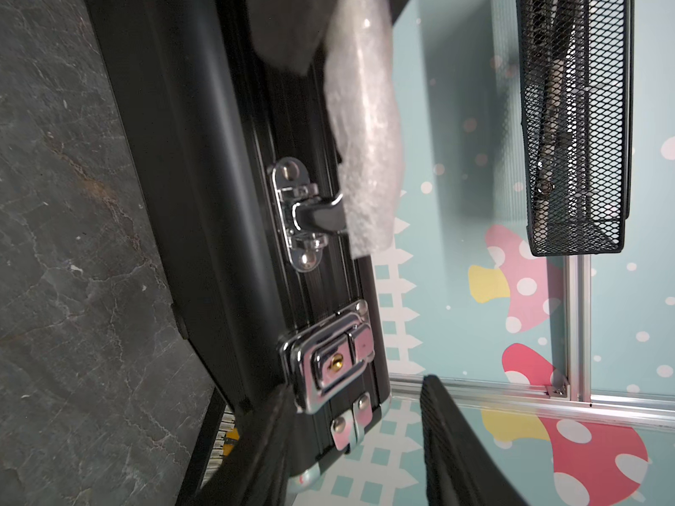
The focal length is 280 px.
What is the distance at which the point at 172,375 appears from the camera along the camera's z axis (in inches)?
10.38

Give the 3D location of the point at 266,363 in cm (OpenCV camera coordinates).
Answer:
(-2.1, 3.1, 8.8)

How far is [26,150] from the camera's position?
0.185 m

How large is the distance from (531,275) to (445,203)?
194 mm

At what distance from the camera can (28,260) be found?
0.185 meters

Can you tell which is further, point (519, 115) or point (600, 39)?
point (519, 115)

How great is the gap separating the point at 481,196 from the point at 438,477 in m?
0.493

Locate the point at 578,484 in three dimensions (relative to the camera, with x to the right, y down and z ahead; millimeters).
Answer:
(350, 312, 398)

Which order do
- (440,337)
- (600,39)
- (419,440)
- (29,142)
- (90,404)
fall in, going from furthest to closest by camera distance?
(440,337) → (419,440) → (600,39) → (90,404) → (29,142)

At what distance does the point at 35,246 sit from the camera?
187 millimetres

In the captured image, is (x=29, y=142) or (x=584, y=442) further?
(x=584, y=442)

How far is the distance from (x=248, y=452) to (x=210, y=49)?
0.309ft

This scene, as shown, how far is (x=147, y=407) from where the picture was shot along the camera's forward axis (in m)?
0.243

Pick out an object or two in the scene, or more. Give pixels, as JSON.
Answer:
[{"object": "closed chrome latch", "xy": [331, 354]}]

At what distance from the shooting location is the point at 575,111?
0.289 meters

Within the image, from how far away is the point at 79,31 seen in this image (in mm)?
212

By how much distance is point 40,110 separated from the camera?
0.192 metres

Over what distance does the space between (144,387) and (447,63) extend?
0.569m
